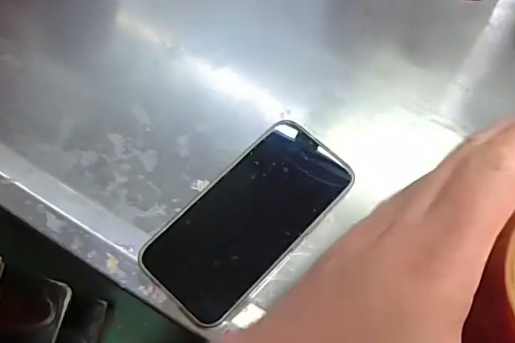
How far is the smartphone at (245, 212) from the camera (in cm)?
32.8
